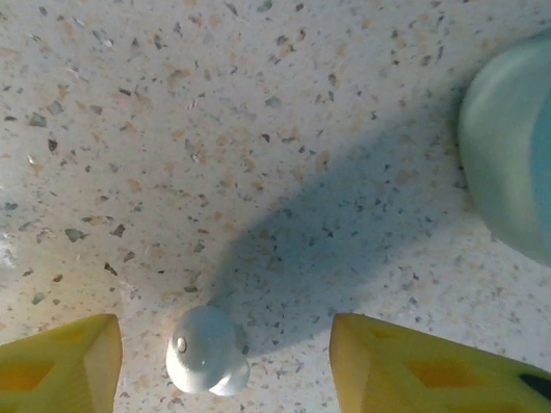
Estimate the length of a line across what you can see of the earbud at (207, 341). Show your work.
Real size ≈ 2.0 cm
Edges: (207, 305), (207, 391)
Apparent size = 391 − 305 = 86 px
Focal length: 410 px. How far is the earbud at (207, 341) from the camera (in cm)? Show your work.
Depth = focal length × real size ÷ apparent size = 410 × 2.0 ÷ 86 = 9.5 cm
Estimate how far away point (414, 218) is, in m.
0.112
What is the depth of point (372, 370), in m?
0.069
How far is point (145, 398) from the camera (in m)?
0.111
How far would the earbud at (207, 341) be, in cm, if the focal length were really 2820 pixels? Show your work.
Depth = focal length × real size ÷ apparent size = 2820 × 2.0 ÷ 86 = 65.6 cm
